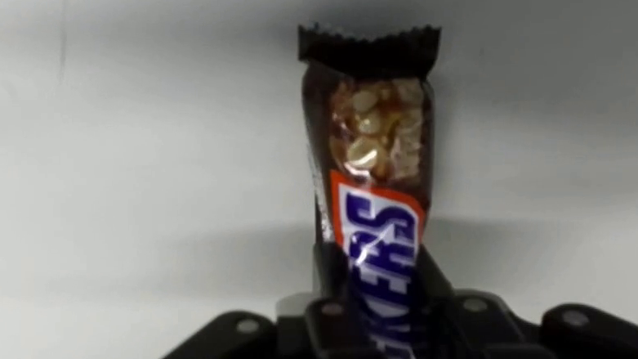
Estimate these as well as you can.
Tell me whether the surface at [299, 196] is closer to the camera than the surface at [330, 289]. Write 1 for yes and 0 for no.
0
If I drew a straight line from the surface at [342, 118] to the surface at [330, 289], how long would it be?
Roughly 4.0 cm.
I'm checking: the surface at [342, 118] further than 20 cm from the camera? Write 1 for yes and 0 for no.
0
